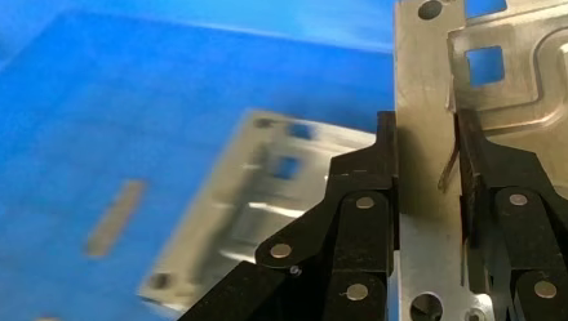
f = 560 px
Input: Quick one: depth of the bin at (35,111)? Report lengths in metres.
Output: 0.400m
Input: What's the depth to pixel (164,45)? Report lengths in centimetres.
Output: 41.3cm
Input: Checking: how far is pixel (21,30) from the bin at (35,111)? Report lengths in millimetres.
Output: 81mm
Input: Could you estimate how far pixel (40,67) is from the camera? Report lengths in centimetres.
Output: 42.8cm
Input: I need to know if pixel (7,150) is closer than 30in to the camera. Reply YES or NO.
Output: YES
